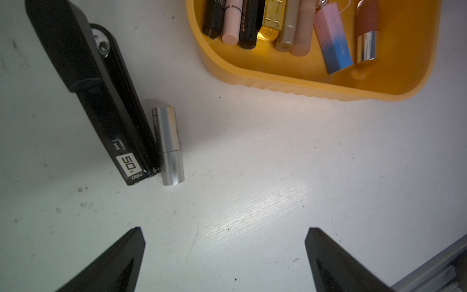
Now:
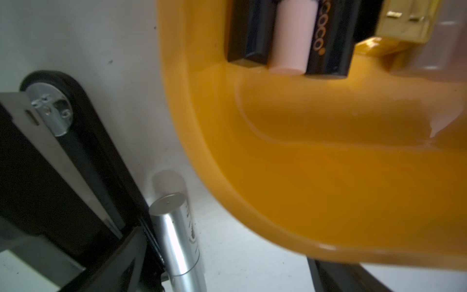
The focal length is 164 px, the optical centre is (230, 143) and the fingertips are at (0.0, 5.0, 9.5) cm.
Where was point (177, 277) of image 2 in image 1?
[166, 153]
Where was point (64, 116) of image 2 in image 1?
[105, 49]
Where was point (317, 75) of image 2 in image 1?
[244, 43]
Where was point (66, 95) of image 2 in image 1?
[108, 38]
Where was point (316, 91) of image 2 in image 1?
[246, 54]
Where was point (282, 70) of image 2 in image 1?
[228, 37]
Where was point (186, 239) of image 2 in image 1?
[173, 128]
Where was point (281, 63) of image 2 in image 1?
[227, 32]
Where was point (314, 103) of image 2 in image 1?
[245, 60]
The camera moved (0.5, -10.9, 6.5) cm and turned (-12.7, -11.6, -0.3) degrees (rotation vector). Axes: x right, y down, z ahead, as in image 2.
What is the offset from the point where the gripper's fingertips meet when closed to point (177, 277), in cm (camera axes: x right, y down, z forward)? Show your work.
Same point in image 1: (166, 153)
Lens distortion: small
Corrected for the turn = (166, 153) rotated by (12.7, 11.6, 0.3) degrees = (202, 117)
Parallax in y = 117 − 277 = -160 px
Pixels from centre = 117 − 143 = -26 px
Depth = (focal length × move down − pixels from centre × move ahead) ÷ parallax = (164 × (-10.9) − (-26) × 6.5) ÷ (-160) = (-1787.6 − (-169)) ÷ (-160) = -1618.6 ÷ (-160) = 10.1 cm
Right of the camera ≈ -3.3 cm
Down from the camera ≈ 7.7 cm
From the fingertips = (right, down, depth) − fingertips = (-3.3, 7.7, 10.1) − (0.0, 5.0, 9.5) = (-3.3, 2.7, 0.6) cm
If I closed now, would that point be between the fingertips? no
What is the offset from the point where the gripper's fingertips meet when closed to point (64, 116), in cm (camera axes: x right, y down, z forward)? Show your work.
Same point in image 1: (105, 49)
Lens distortion: small, but non-square pixels can throw off triangulation
Estimated depth ≈ 9.5 cm
Right of the camera = (x − centre x) × depth ÷ focal length = (64 − 230) × 9.5 ÷ 164 = -9.6 cm
Down from the camera = (y − centre y) × depth ÷ focal length = (116 − 143) × 9.5 ÷ 164 = -1.6 cm
From the fingertips = (right, down, depth) − fingertips = (-9.6, -1.6, 9.5) − (0.0, 5.0, 9.5) = (-9.6, -6.6, 0.0) cm
If I closed now, would that point be between the fingertips? no
